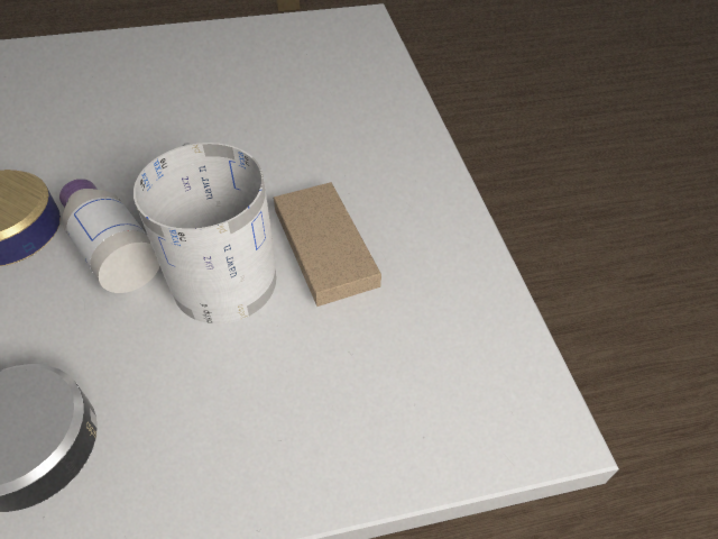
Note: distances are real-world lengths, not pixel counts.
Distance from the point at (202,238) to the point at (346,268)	125 mm
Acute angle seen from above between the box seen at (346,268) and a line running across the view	68 degrees
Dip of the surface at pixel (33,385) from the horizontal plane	0 degrees
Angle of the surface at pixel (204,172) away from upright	0 degrees
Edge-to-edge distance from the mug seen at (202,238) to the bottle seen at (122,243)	6 mm
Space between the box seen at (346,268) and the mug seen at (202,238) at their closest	18 mm
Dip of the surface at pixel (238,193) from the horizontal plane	90 degrees
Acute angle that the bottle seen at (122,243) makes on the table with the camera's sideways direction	51 degrees
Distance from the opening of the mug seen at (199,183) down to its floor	98 mm
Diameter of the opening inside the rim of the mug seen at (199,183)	81 mm
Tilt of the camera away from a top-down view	39 degrees
